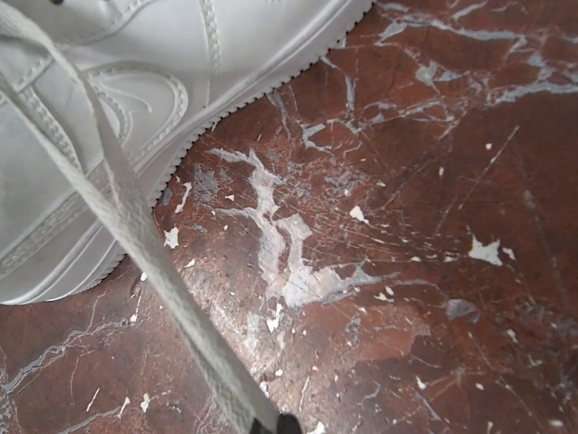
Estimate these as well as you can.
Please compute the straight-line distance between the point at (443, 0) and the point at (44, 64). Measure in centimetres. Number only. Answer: 14.8
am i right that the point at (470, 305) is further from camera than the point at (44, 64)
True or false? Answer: True.
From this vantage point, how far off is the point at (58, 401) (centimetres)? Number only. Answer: 22.2
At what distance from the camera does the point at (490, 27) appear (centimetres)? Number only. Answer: 15.4
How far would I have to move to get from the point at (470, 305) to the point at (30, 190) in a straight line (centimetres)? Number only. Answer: 16.4
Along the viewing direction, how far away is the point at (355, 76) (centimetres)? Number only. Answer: 17.0
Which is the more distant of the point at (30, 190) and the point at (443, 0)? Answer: point at (443, 0)
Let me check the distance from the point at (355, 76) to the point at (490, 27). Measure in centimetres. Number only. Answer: 5.3
